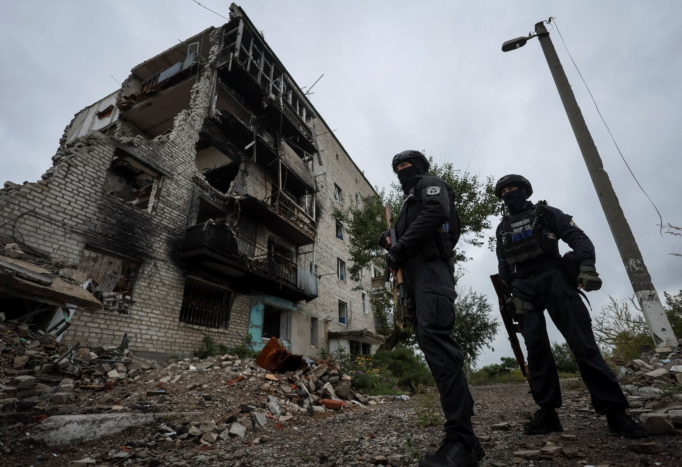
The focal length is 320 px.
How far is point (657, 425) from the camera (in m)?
1.731
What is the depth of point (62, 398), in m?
3.387
